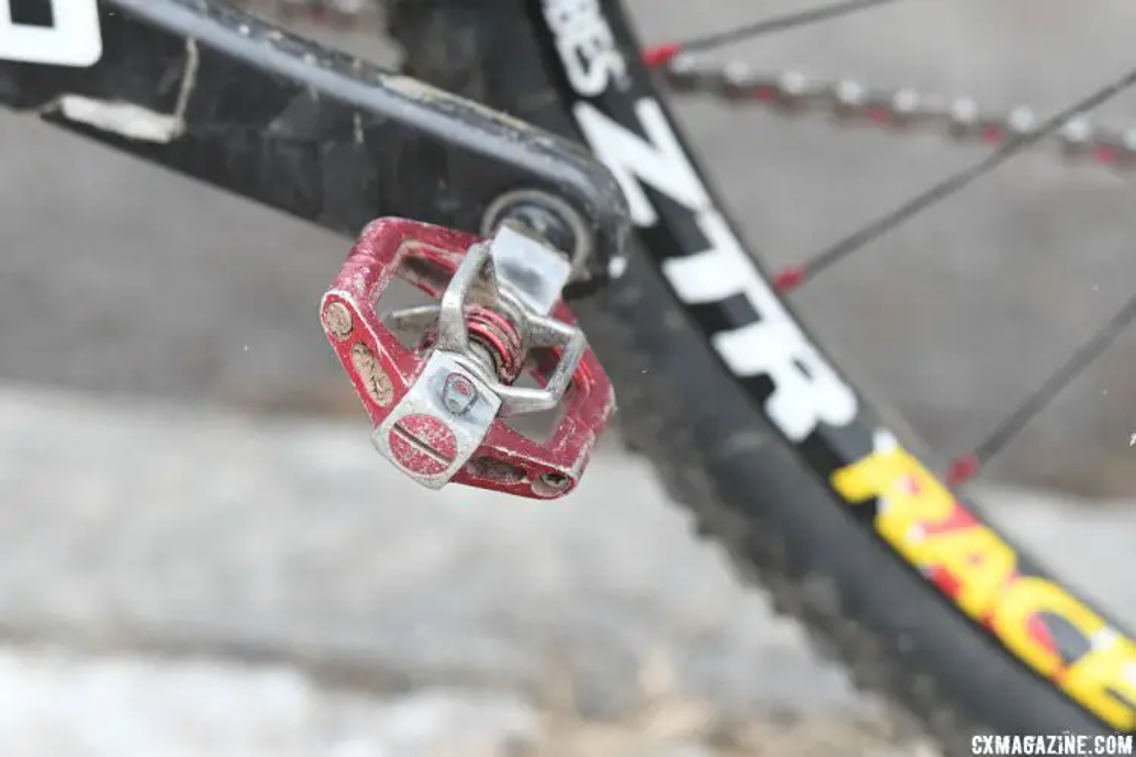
### Is it the case that the pedal bolt @ <423, 444> is closer to the camera than pixel <802, 479>? Return JSON.
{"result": true}

### How far does the red pedal lie from the point of view of this shot (cm)? Roughly is fine. Return JSON.
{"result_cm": 43}

### Find the distance between the pedal bolt @ <423, 444> and the red pedal @ <467, 358>. Use cm. Roughly is fine. Return JSON.
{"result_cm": 2}

